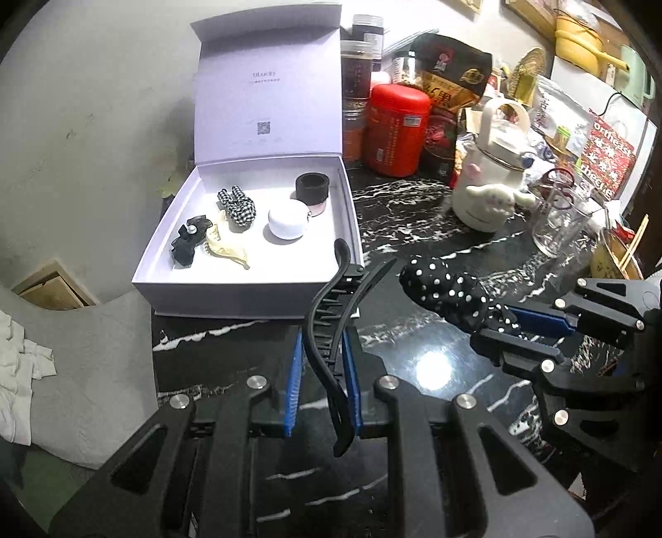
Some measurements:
Where along the depth axis is the white box at pixel [248, 290], counting from the camera?
Answer: From the viewpoint of this photo, the white box at pixel [248, 290] is 20.6 centimetres away.
Compare the depth of the long black hair clip at pixel [331, 331] and the point at [242, 325]; which is closer to the camera?
Answer: In the depth comparison of the long black hair clip at pixel [331, 331] and the point at [242, 325], the closer one is the long black hair clip at pixel [331, 331].
Camera-to-black bow clip at pixel [188, 242] range?
Answer: The depth of the black bow clip at pixel [188, 242] is 26.3 centimetres.
Depth reading at the checked scrunchie at pixel [238, 205]?
Answer: From where the picture was taken, the checked scrunchie at pixel [238, 205] is about 32.4 centimetres away.
The white figurine bottle at pixel [492, 182] closer than 20 centimetres to the lens? Return a boolean.
Answer: false
which one is more distant the red canister at pixel [397, 128] or the cream leaf-shaped clip at pixel [228, 246]
Answer: From the camera's viewpoint, the farther of the red canister at pixel [397, 128] and the cream leaf-shaped clip at pixel [228, 246] is the red canister.
Relative to the camera, is the short black cylinder at pixel [313, 186] nearer than the point at [349, 122]? Return a boolean.
Answer: true
So how far is the round white case at pixel [288, 224] from the cream leaf-shaped clip at pixel [228, 246]?
Answer: From the round white case at pixel [288, 224] to the cream leaf-shaped clip at pixel [228, 246] it is 7.5 centimetres.
